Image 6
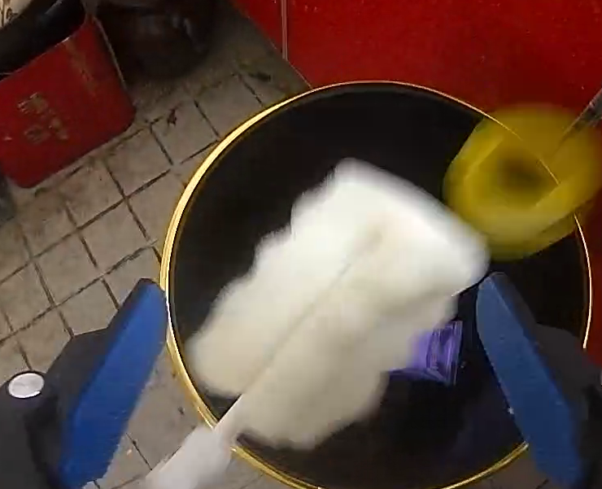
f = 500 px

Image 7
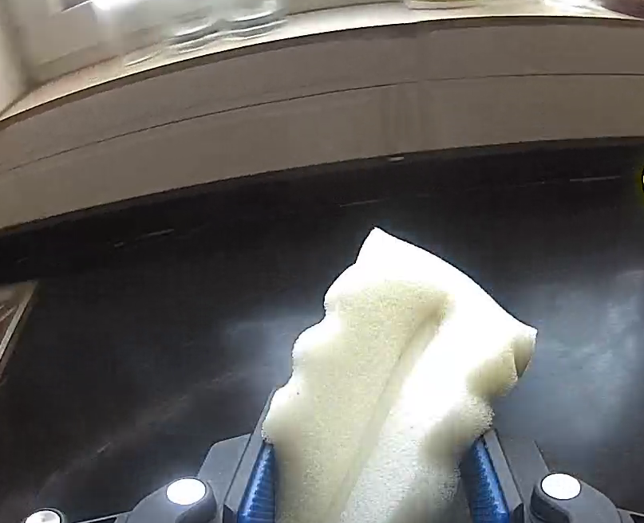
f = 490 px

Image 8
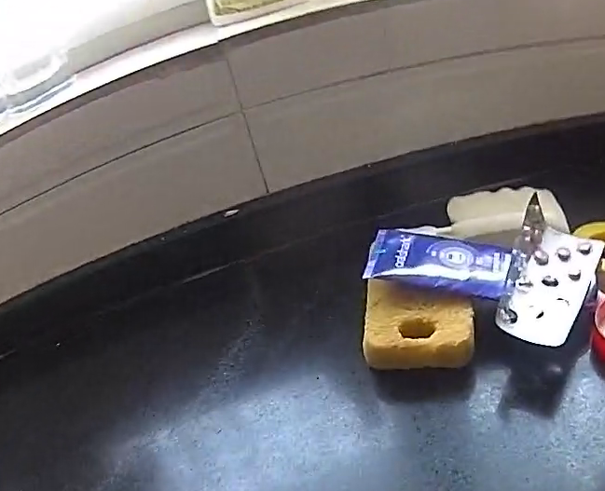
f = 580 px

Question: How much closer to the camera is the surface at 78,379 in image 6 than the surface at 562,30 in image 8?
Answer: 0.340 m

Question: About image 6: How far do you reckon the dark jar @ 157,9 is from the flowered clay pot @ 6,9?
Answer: 0.267 m

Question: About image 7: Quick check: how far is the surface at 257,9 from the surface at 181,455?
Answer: 0.390 m

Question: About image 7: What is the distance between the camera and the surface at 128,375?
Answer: 0.386 m

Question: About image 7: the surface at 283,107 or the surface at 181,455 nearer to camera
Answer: the surface at 181,455

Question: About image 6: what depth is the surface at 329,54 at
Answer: 0.629 m

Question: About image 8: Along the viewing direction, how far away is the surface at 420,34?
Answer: 0.411 m

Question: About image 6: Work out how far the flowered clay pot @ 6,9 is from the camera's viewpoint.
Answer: 0.580 m

